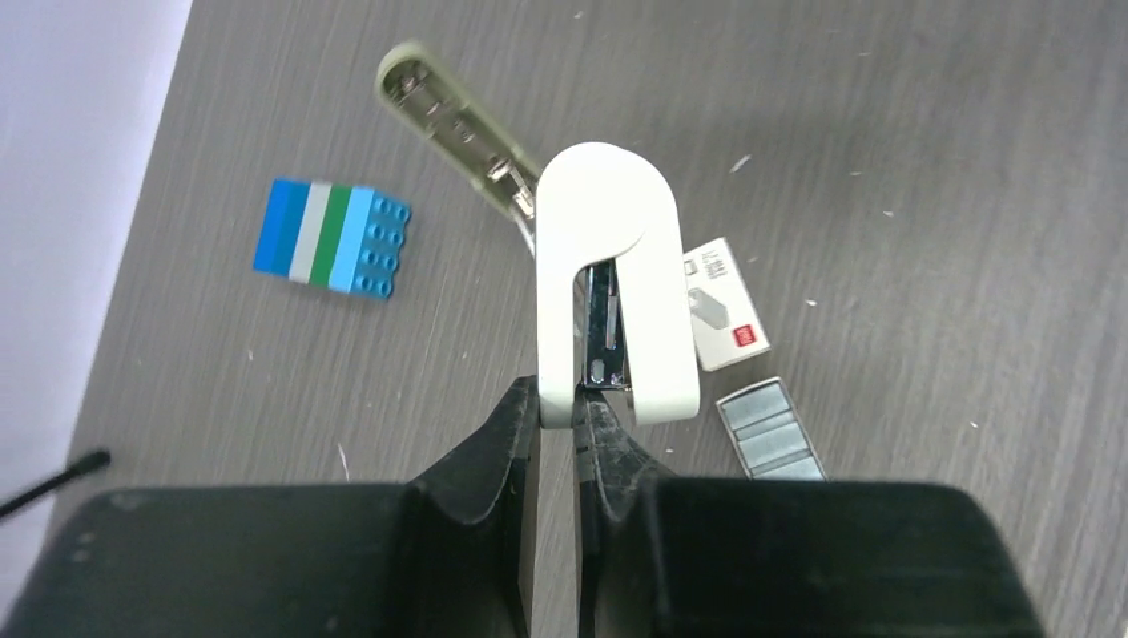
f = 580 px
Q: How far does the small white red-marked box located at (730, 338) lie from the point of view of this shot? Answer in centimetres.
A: 25.5 cm
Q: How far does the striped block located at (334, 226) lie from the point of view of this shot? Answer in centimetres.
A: 35.1 cm
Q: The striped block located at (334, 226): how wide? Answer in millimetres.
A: 63 mm
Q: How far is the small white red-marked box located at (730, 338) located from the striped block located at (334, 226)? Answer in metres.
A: 0.245 m
